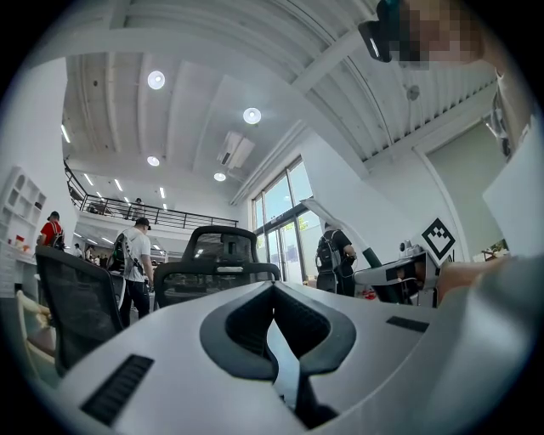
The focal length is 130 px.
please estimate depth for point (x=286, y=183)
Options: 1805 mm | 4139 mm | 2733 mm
4139 mm
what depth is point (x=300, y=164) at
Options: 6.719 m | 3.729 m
3.729 m
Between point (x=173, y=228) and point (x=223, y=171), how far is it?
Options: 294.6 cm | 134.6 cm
294.6 cm
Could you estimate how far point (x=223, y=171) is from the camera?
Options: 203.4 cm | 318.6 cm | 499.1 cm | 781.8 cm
499.1 cm
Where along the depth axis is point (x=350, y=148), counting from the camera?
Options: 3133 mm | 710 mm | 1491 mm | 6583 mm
1491 mm
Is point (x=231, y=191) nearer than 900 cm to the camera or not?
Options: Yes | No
Yes
